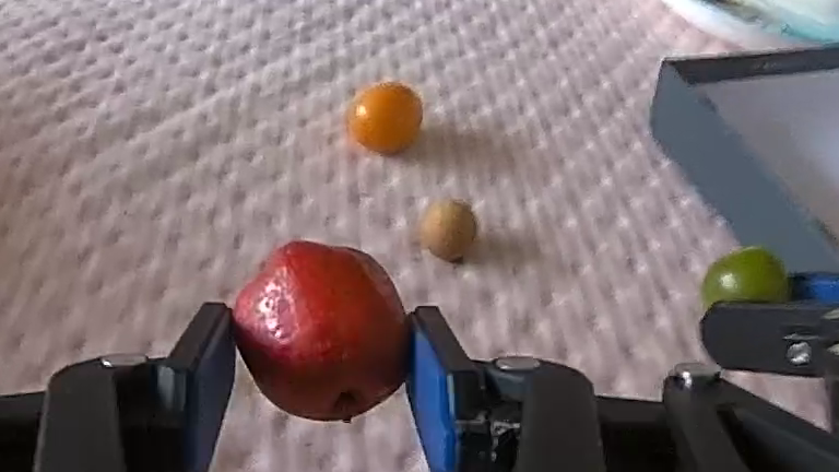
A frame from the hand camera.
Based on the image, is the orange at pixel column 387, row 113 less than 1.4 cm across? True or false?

False.

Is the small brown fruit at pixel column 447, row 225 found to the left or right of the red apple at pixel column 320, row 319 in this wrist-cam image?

right

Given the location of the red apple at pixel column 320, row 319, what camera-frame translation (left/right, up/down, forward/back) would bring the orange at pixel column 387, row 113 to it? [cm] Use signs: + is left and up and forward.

(+3.0, -4.4, -23.4)

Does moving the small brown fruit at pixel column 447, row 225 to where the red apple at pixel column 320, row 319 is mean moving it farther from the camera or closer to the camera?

closer

